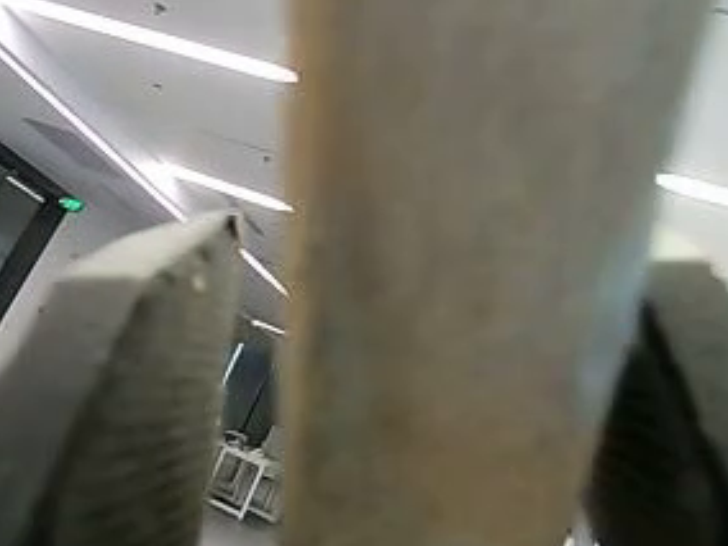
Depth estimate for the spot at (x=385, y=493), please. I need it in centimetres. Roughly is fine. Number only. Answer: 7
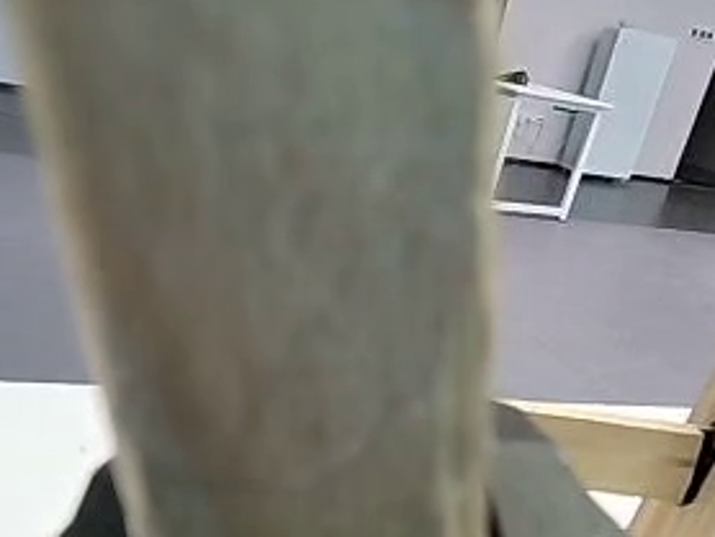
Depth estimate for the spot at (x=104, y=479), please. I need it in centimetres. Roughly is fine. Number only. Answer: 7
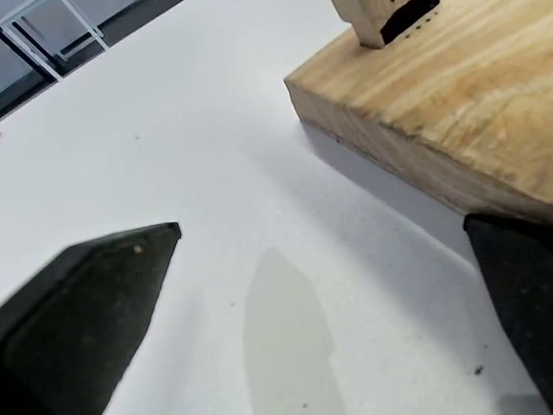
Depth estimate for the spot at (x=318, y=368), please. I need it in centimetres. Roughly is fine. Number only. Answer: 9
